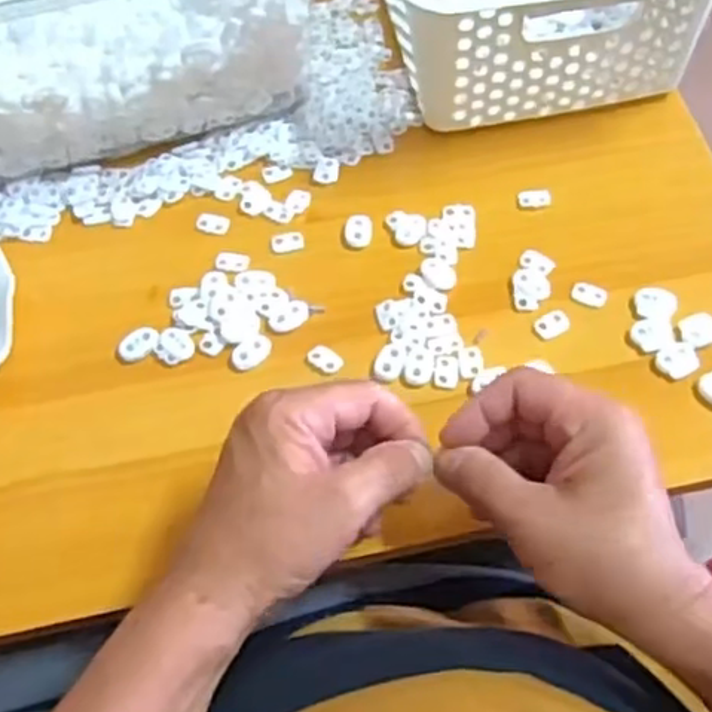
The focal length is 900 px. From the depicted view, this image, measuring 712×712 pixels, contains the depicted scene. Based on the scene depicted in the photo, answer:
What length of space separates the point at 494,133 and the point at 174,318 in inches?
9.35

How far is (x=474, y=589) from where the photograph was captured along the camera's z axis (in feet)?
1.561

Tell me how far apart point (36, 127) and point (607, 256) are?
343mm

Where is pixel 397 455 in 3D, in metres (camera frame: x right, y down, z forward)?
(0.018, 0.043, 0.392)

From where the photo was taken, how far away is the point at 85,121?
536mm

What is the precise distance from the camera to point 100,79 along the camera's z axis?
0.541 metres

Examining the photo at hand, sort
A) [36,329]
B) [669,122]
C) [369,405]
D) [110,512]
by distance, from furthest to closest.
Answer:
[669,122]
[36,329]
[110,512]
[369,405]

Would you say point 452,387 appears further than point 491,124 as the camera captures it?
No

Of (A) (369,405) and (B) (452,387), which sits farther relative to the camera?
(B) (452,387)

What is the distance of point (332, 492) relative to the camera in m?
0.365

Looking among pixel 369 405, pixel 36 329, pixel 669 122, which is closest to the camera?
pixel 369 405

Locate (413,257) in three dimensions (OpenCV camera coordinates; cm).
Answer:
(3.5, -5.8, 52.9)

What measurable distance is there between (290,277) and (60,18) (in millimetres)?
234

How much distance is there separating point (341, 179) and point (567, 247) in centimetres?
14.8

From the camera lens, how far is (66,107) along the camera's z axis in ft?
1.717

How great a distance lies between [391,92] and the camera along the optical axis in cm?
59.0

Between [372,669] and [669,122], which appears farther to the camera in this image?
[669,122]

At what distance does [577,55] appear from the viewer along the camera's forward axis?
524 millimetres

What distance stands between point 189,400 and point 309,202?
0.484ft

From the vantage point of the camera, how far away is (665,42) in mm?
534

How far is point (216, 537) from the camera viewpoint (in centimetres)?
36.3

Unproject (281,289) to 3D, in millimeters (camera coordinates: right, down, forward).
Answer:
(-42, -39, 523)

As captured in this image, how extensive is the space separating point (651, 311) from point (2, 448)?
35.9 centimetres
